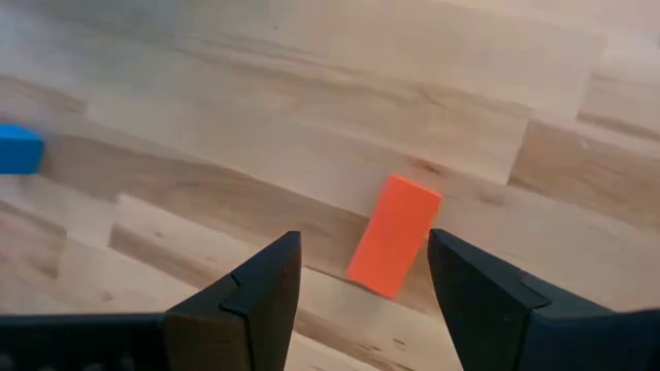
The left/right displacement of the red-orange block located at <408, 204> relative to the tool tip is 1.0 inches right.
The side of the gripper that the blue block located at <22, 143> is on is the left.
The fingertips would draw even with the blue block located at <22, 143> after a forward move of 5.9 inches.
